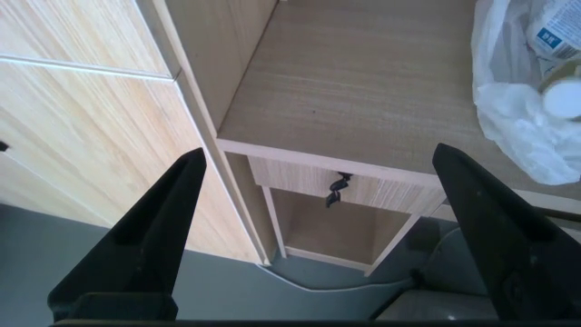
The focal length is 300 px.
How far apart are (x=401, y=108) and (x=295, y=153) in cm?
16.2

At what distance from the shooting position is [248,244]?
0.741 meters

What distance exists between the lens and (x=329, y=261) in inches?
36.85

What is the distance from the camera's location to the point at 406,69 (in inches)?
17.41

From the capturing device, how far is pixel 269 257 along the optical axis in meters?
0.901

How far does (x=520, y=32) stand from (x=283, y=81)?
0.382m

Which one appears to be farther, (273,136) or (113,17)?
(273,136)

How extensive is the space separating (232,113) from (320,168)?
5.56 inches

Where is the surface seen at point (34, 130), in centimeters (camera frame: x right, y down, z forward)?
(-38.0, -6.0, 43.5)

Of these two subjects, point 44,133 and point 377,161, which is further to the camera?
point 44,133

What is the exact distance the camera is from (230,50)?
383 millimetres

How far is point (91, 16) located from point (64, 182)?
1.645ft

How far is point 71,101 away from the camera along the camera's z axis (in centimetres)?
35.2

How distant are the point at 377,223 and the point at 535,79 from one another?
53.6cm

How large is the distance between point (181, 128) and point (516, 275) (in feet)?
1.139

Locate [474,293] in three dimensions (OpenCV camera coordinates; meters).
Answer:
(0.571, 0.383, 0.912)

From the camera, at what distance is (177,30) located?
26.0cm

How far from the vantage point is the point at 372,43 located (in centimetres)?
47.6

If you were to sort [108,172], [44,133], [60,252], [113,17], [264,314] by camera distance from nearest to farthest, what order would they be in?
[113,17] → [44,133] → [108,172] → [264,314] → [60,252]

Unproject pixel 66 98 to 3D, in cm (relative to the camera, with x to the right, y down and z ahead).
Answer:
(-26.7, -8.6, 34.9)

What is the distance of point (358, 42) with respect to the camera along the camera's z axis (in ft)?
1.570

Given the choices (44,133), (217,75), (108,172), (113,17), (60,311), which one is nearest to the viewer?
(60,311)

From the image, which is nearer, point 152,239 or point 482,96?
point 152,239
